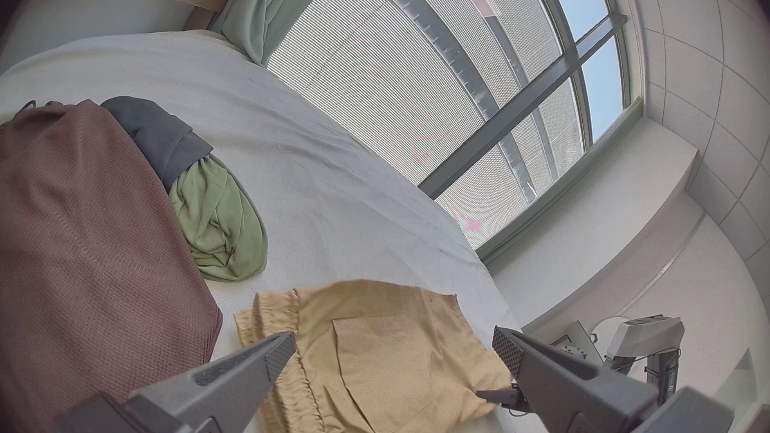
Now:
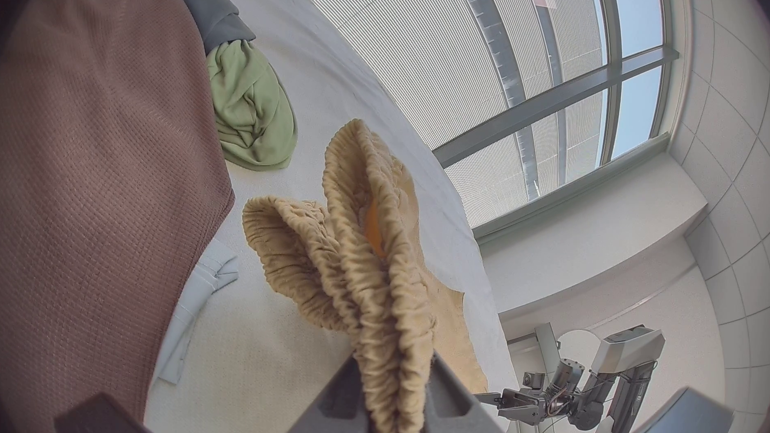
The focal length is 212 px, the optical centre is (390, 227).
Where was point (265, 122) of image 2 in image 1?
[234, 240]
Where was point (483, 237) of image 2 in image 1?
[491, 253]
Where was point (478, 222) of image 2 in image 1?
[482, 240]
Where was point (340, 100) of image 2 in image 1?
[310, 175]
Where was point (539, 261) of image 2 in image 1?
[551, 263]
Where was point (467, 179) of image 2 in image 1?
[462, 200]
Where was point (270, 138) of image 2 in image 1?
[241, 255]
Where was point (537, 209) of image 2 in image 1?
[535, 213]
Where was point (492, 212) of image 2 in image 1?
[492, 227]
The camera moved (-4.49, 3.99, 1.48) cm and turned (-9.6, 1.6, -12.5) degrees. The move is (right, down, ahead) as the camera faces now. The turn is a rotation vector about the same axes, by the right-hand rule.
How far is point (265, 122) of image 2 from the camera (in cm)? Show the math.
In image 1: (234, 240)
Lens distortion: too large to triangulate
Depth by eye ~ 15.3 cm
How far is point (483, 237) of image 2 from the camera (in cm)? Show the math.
In image 1: (491, 253)
Lens distortion: small
With the camera's turn undone = (491, 253) rotated by (9.6, -1.6, 12.5) degrees = (478, 238)
Parallax in x = 478 - 483 = -5 px, too small to triangulate
Depth by eye ~ 206.2 cm
